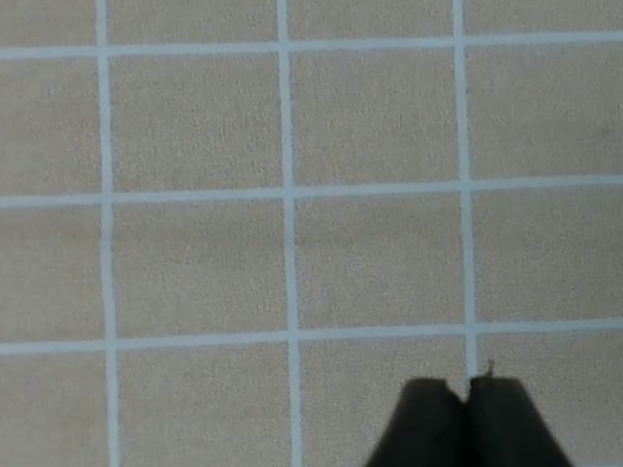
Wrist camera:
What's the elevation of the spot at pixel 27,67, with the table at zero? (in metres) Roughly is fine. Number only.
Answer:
0.00
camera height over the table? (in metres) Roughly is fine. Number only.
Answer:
0.28
